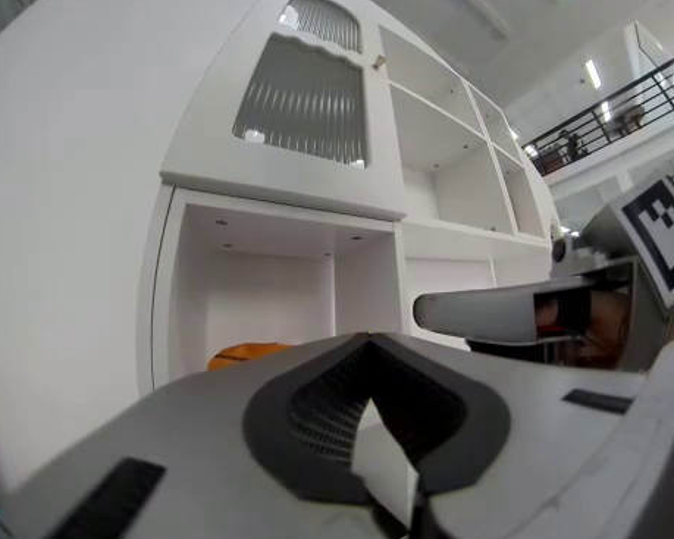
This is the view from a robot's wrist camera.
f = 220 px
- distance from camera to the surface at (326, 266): 48.4 cm
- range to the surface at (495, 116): 63.1 cm
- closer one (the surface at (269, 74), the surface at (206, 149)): The surface at (206, 149)
